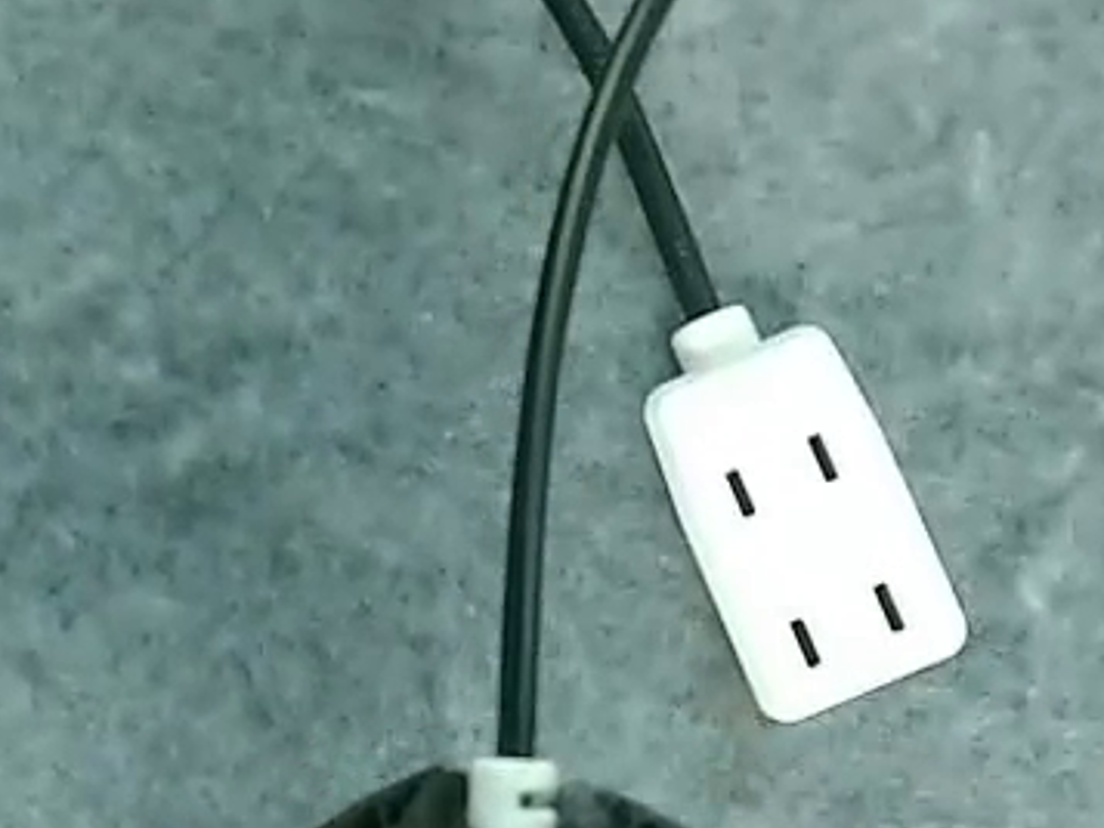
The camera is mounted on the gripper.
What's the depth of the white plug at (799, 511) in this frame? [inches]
7.3 inches
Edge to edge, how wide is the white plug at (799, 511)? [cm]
3.0 centimeters
